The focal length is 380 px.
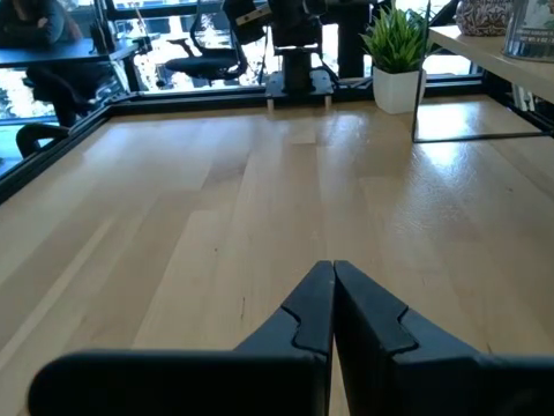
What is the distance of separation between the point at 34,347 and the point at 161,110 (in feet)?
1.810

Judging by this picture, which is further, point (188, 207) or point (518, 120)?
point (518, 120)

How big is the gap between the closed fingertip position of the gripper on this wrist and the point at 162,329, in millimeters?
204

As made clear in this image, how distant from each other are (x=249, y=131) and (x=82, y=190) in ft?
0.853

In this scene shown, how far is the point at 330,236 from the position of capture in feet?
1.149

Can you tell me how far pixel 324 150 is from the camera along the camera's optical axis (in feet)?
1.700

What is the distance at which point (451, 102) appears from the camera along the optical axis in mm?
657

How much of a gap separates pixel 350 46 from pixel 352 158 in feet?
2.193

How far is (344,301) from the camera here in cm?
8.2

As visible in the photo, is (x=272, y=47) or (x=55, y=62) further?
(x=55, y=62)

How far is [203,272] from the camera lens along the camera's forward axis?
0.323m

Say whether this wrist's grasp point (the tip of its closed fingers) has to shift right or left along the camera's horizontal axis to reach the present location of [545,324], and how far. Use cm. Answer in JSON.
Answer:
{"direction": "right", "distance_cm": 16.9}

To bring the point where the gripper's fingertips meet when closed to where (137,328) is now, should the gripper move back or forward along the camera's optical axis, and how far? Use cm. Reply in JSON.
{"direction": "forward", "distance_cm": 16.8}

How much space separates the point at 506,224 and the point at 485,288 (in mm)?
98

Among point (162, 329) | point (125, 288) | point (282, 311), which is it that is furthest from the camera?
point (125, 288)

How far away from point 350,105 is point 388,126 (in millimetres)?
128

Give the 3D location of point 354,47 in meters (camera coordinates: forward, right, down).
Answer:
(1.027, 0.217, -0.444)

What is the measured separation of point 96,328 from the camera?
0.281m

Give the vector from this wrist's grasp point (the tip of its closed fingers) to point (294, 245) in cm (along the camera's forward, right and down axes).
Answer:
(23.4, 0.1, 1.4)

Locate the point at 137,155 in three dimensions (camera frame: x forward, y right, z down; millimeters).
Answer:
(559, -204, -77)

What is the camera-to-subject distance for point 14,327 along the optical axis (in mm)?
289

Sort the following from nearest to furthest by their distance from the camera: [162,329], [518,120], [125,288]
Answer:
1. [162,329]
2. [125,288]
3. [518,120]

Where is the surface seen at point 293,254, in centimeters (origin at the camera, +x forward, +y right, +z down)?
(33.2, 1.5, 4.2)

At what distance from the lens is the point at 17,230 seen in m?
0.406

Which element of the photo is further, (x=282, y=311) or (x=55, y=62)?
(x=55, y=62)

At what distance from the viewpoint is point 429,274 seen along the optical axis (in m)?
0.296

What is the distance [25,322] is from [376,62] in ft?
1.918
